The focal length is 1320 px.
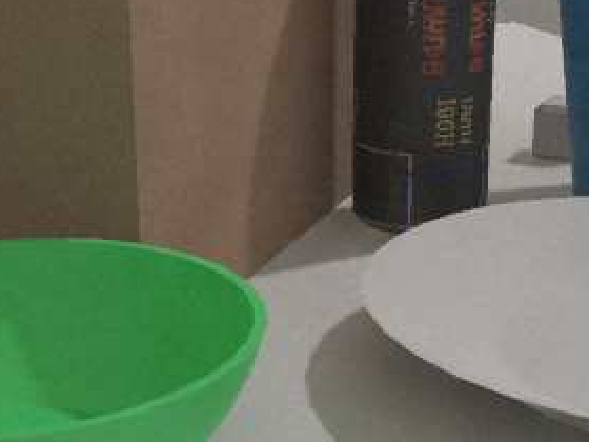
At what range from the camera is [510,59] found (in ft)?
2.753

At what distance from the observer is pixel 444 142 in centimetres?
48.5

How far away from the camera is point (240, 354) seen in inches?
11.37

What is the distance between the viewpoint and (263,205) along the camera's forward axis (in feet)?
1.517
